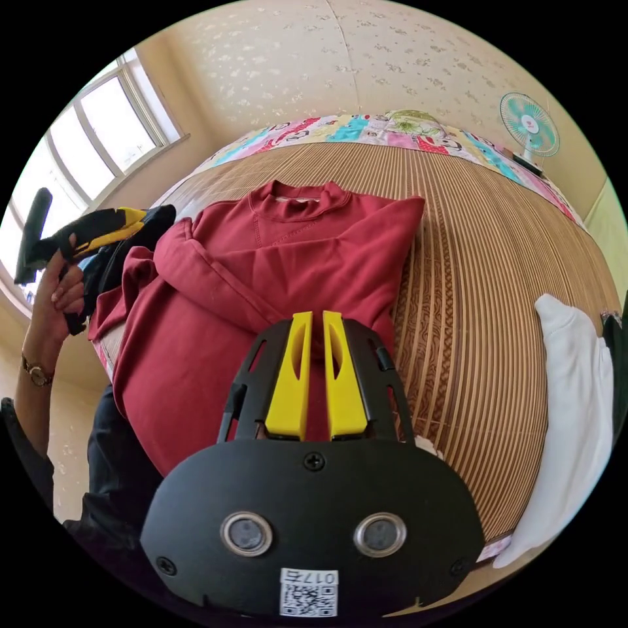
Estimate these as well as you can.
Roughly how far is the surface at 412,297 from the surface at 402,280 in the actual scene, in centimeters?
2.3 cm
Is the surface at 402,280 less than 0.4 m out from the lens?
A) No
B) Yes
B)
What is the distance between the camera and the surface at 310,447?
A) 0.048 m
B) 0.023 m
A)
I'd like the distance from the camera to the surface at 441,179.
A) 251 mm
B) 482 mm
A)
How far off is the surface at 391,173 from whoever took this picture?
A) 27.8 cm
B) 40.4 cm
A)
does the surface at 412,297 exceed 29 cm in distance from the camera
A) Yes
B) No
B)
